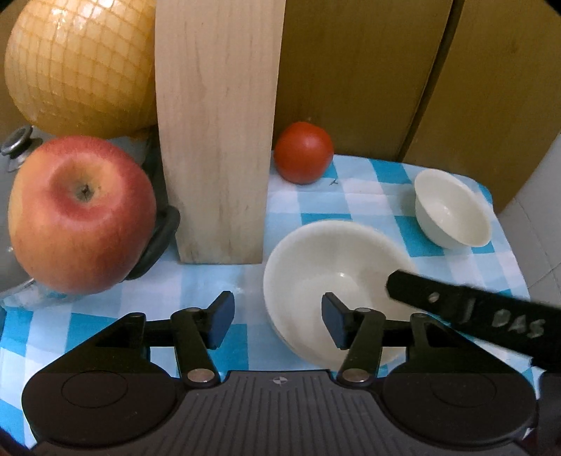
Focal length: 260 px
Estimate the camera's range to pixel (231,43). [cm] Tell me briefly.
I'd estimate 10.8 centimeters.

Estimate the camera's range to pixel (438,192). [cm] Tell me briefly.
I'd estimate 27.7 centimeters.

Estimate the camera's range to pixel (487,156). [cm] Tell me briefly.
I'd estimate 32.3 centimeters.

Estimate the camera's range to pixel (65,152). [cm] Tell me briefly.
I'd estimate 7.8 centimeters.

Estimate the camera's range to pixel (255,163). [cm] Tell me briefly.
I'd estimate 16.1 centimeters.

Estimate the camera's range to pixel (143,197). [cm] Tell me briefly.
I'd estimate 10.9 centimeters.

